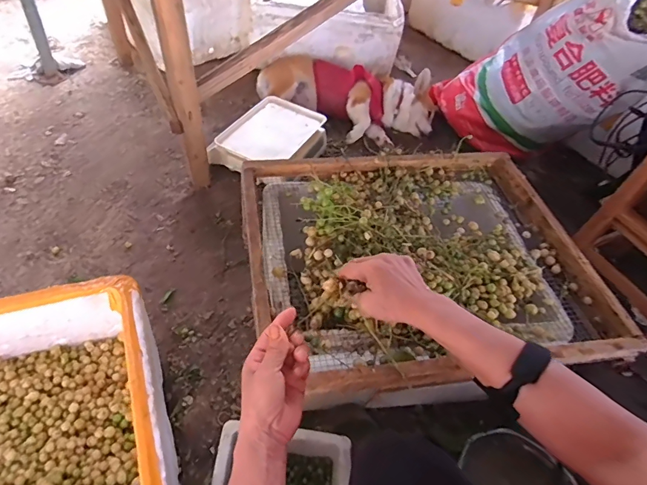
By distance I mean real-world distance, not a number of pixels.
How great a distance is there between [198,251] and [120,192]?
30.5 cm

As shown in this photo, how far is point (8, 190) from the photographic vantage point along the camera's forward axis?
1.058 metres

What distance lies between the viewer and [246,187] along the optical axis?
0.763 metres

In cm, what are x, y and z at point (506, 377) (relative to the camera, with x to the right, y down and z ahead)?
(16.9, 12.7, 40.4)

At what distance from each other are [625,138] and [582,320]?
0.503m

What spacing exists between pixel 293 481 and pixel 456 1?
181.9 centimetres

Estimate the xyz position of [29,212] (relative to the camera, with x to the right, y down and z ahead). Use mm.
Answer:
(-794, -81, 1029)

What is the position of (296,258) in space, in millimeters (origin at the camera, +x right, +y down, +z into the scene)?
(-49, 27, 698)

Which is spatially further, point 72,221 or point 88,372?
point 72,221

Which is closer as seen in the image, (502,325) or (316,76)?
(502,325)

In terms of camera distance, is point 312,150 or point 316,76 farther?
point 316,76

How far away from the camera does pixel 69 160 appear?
1176 millimetres

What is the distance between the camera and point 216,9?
1.488 meters

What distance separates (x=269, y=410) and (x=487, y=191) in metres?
0.687

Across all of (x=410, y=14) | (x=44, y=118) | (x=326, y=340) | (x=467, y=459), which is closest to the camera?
(x=326, y=340)

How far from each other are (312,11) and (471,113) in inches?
25.94

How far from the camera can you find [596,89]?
113.0 centimetres

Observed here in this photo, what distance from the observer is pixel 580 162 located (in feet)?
4.886

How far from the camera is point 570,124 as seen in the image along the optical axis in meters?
1.239

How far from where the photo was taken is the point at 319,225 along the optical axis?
2.355 ft

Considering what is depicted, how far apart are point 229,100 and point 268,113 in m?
0.285

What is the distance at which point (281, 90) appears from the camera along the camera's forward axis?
143.6cm

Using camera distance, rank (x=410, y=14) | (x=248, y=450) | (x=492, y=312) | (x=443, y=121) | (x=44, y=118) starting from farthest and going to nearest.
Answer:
(x=410, y=14) → (x=443, y=121) → (x=44, y=118) → (x=492, y=312) → (x=248, y=450)
